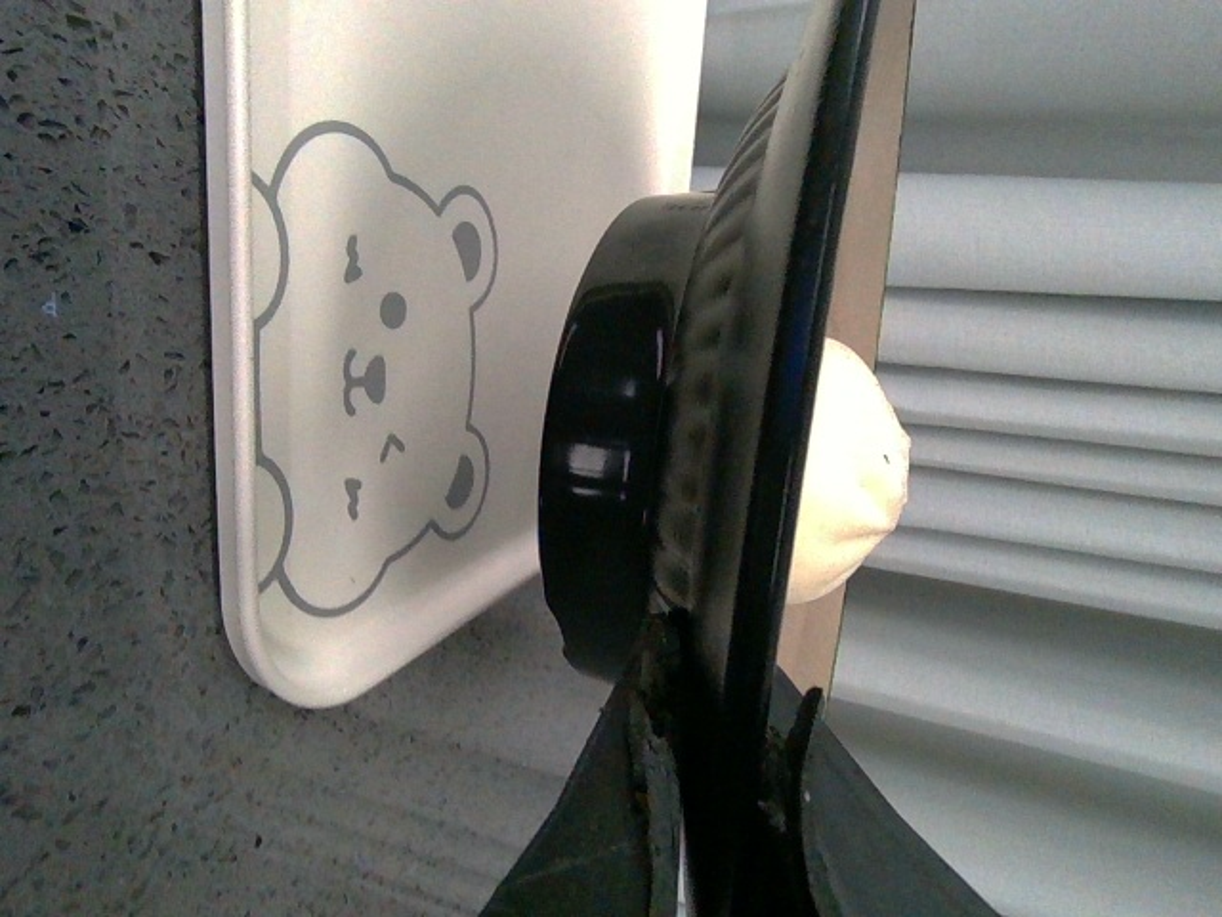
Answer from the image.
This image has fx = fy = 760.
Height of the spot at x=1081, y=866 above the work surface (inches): 10.2
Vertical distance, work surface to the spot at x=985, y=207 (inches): 6.2
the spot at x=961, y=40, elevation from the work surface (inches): 5.4
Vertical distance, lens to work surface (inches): 4.6
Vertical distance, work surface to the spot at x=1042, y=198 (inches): 7.1
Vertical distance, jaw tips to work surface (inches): 3.8
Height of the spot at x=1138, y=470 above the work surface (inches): 9.4
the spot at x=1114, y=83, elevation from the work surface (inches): 8.0
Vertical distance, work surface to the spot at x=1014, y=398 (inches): 7.2
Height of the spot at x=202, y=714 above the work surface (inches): 0.0
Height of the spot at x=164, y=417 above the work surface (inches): 0.0
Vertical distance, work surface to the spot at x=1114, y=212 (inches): 8.2
